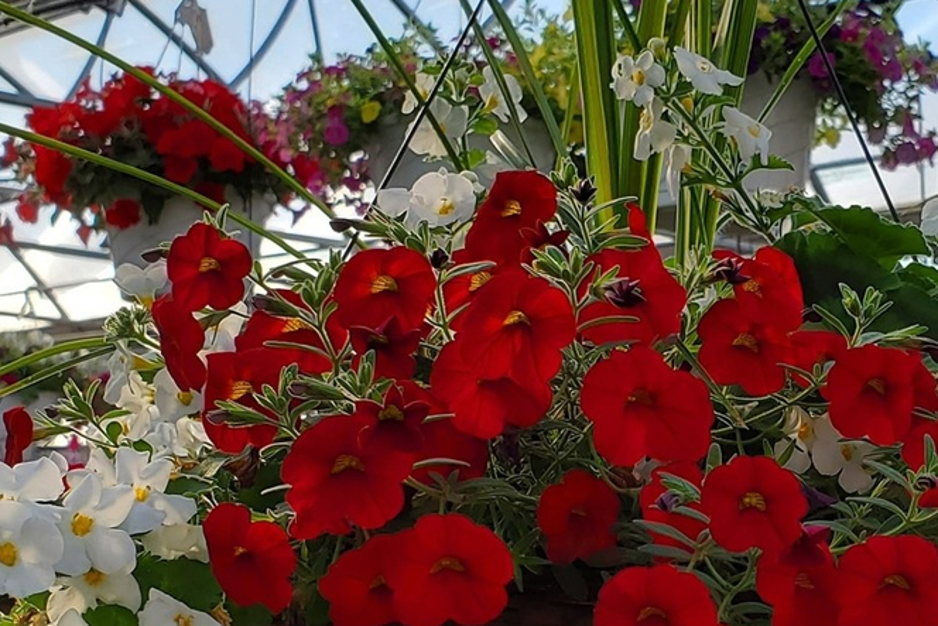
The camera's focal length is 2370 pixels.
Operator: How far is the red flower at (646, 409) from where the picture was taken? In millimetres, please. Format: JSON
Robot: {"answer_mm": 587}
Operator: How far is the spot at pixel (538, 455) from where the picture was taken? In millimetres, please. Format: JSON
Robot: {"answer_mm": 630}
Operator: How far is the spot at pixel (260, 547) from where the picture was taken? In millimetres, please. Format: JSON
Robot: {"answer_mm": 590}
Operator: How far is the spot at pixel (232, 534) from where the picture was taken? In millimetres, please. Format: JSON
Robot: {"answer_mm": 591}
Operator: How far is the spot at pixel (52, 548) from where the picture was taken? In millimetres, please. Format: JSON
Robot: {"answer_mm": 569}
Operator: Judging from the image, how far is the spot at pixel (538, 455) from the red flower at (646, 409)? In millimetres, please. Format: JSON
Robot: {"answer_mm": 52}
